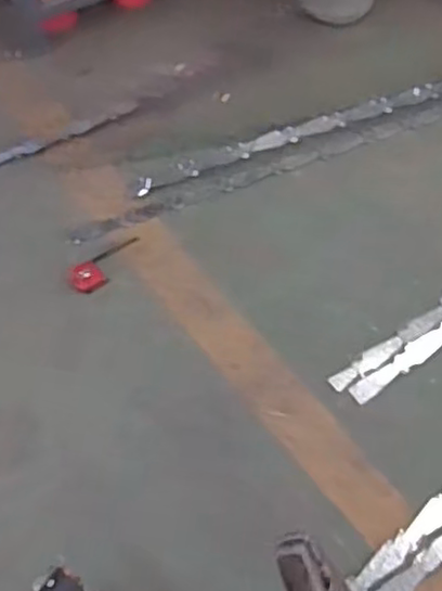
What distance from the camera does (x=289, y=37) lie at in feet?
5.94

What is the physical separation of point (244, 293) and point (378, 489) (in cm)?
51.6

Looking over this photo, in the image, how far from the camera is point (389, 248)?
157.1cm

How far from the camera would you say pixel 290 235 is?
1629 millimetres

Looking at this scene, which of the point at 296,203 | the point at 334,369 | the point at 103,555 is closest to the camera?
the point at 103,555

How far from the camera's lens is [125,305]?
5.007 feet

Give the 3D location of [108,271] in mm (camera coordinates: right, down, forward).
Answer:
(-243, -51, 1577)

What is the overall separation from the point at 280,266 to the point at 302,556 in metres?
1.39

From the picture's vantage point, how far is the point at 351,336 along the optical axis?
151.4 cm

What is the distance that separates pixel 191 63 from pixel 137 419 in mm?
939

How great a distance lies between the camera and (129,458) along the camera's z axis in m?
1.39

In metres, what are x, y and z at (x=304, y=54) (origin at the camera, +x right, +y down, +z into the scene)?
(0.207, -0.591, 1.787)

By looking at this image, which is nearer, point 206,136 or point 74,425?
point 74,425

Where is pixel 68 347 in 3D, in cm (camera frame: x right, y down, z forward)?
(-30.7, 10.6, 146.3)

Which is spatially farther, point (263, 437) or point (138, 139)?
point (138, 139)

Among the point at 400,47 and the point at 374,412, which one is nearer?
the point at 374,412

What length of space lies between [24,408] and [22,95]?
807 mm

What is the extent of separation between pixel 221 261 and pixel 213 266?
0.02m

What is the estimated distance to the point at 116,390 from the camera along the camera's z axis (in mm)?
1427

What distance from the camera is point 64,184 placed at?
168.9cm

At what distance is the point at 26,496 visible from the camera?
1.38 m

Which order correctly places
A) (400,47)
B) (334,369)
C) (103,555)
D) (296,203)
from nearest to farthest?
(103,555), (334,369), (296,203), (400,47)

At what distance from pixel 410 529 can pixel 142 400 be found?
1.852ft
